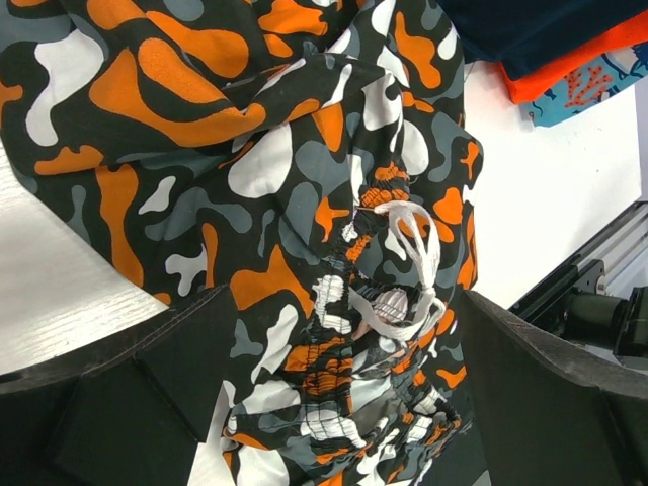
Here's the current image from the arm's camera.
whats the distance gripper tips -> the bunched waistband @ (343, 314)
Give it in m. 0.110
